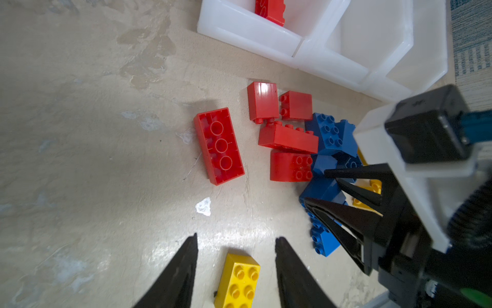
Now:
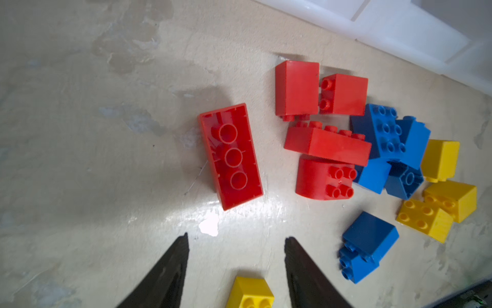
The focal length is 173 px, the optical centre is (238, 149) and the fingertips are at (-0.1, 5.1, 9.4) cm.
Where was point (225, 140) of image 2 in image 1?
[214, 133]
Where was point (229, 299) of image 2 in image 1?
[222, 275]
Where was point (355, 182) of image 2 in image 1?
[311, 168]
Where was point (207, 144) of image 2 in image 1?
[202, 137]
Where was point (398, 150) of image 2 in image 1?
[337, 143]
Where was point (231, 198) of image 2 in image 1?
[221, 176]
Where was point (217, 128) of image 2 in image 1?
[209, 124]
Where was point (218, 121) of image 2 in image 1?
[209, 120]
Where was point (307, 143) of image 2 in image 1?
[272, 135]
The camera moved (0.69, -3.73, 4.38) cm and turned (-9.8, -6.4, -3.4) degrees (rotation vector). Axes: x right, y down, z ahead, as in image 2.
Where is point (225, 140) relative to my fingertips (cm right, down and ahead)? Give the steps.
In image 1: (214, 133)
Lens distortion: small
With the camera's turn undone = (214, 133) rotated by (9.8, 6.4, 3.4) degrees = (235, 102)
Disparity in y = 102 − 140 = -38 px
Pixels from centre = 102 − 149 = -47 px
Depth = (focal length × move down − pixels from centre × move ahead) / disparity = (173 × (-3.73) − (-47) × 4.38) / (-38) = (-645.29 − (-205.86)) / (-38) = -439.43 / (-38) = 11.6 cm
Right of the camera = (x − centre x) × depth / focal length = (225 − 238) × 11.6 / 173 = -0.9 cm
Down from the camera = (y − centre y) × depth / focal length = (140 − 149) × 11.6 / 173 = -0.6 cm
From the fingertips = (right, down, depth) − fingertips = (-0.9, -0.6, 11.6) − (-0.1, 5.1, 9.4) = (-0.8, -5.7, 2.2) cm
Between the fingers? no
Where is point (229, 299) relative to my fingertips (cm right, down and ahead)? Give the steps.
In image 1: (222, 275)
Lens distortion: small
With the camera's turn undone = (222, 275) rotated by (9.8, 6.4, 3.4) degrees = (236, 233)
Disparity in y = 233 − 299 = -66 px
Pixels from centre = 233 − 149 = 84 px
Depth = (focal length × move down − pixels from centre × move ahead) / disparity = (173 × (-3.73) − 84 × 4.38) / (-66) = (-645.29 − 367.92) / (-66) = -1013.21 / (-66) = 15.4 cm
Right of the camera ≈ -0.7 cm
Down from the camera ≈ 12.5 cm
From the fingertips = (right, down, depth) − fingertips = (-0.7, 12.5, 15.4) − (-0.1, 5.1, 9.4) = (-0.6, 7.4, 6.0) cm
Between the fingers? no
